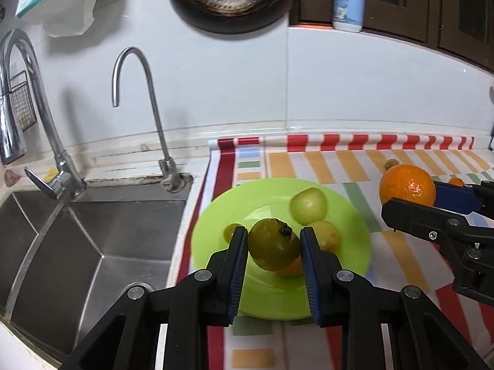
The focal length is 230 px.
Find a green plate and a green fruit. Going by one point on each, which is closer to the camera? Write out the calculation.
Green plate: at (269, 295), depth ≈ 21.0 cm
Green fruit: at (308, 207), depth ≈ 27.7 cm
Depths: 21.0 < 27.7
Answer: green plate
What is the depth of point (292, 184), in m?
0.350
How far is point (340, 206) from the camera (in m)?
0.310
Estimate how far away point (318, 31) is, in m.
0.346
